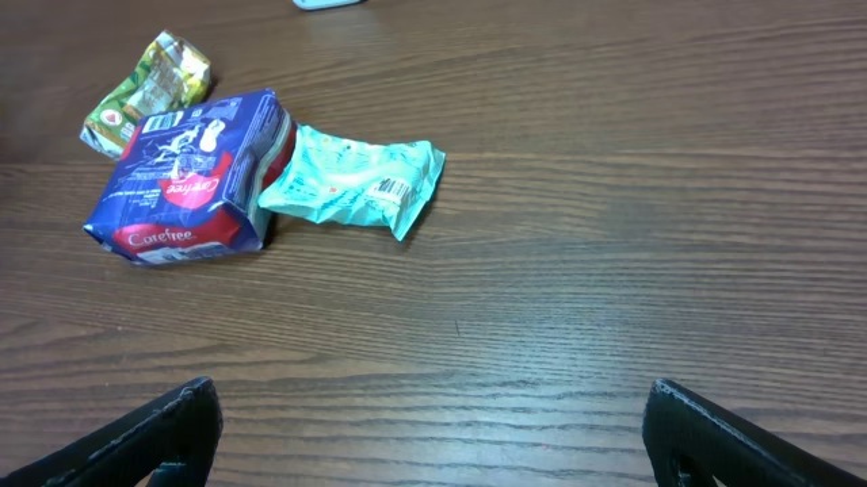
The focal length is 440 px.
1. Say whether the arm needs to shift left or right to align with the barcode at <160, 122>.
Easy: left.
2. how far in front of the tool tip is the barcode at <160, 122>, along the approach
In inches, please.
Roughly 11.1 inches.
